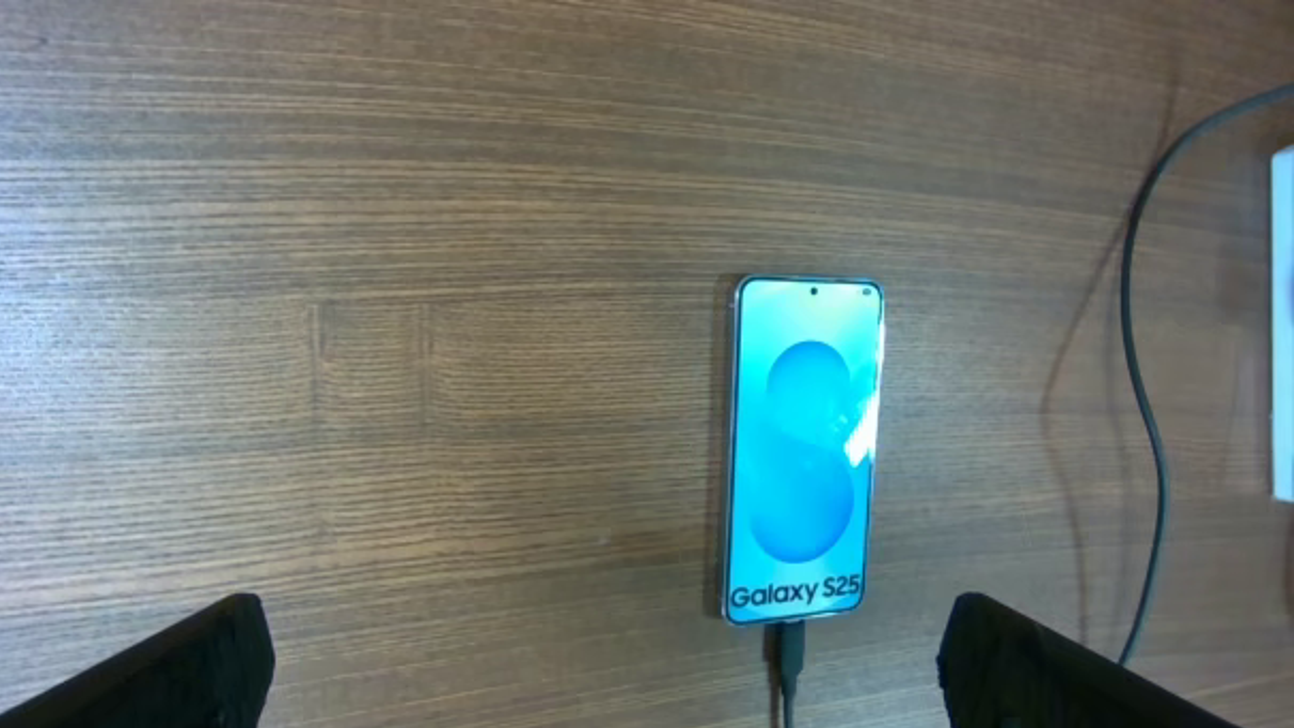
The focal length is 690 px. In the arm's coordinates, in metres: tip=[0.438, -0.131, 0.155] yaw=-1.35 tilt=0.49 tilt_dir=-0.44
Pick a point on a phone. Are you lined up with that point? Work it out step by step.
Phone: pixel (808, 319)
Going straight down, the gripper lands at: (466, 441)
Error right in the image ≈ 0.139 m
Error up in the image ≈ 0.048 m
Image right, in the arm's axes = (cos(yaw), sin(yaw)) = (cos(-1.35), sin(-1.35)) = (0.219, -0.976)
Image up, in the arm's axes = (-sin(yaw), cos(yaw)) = (0.976, 0.219)
Move = error right × image right + error up × image up = 0.139 × (0.219, -0.976) + 0.048 × (0.976, 0.219) = (0.077, -0.125) m
New position = tip + move = (0.438, -0.131) + (0.077, -0.125) = (0.515, -0.256) m
Distance to move = √(0.077² + (-0.125)²) = 0.147 m
Lined up (within 0.02 m)? 0.147 ≥ 0.02, so no
